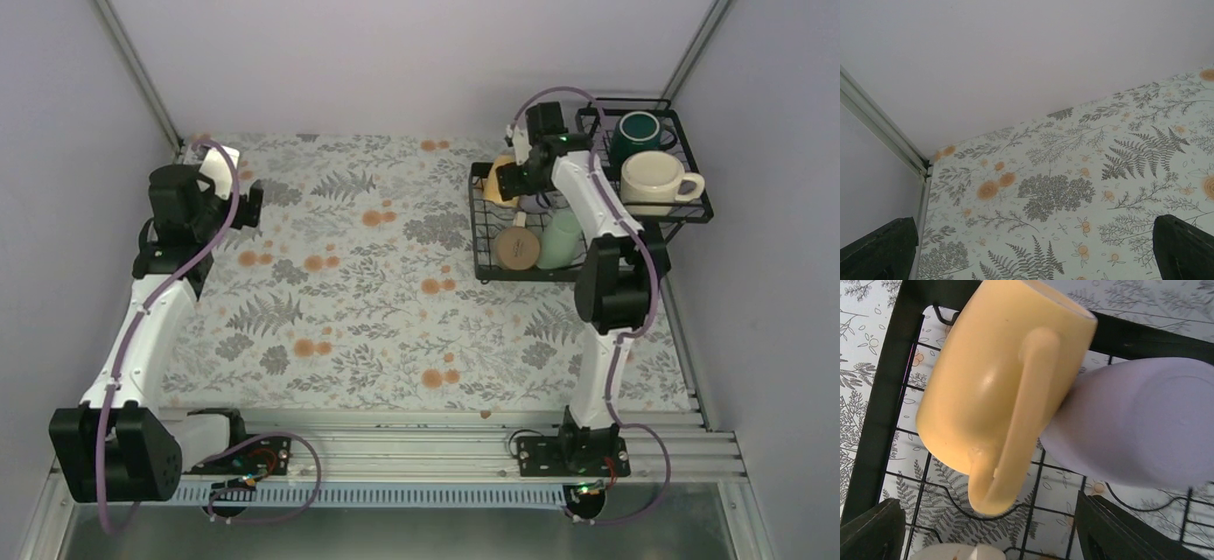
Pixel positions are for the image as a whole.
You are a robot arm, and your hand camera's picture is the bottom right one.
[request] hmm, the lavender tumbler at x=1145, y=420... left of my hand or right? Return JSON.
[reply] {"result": "right"}
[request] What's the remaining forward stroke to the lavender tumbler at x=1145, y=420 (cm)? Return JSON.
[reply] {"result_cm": 2.0}
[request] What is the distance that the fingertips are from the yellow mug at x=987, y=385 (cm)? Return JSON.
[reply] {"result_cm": 5.6}
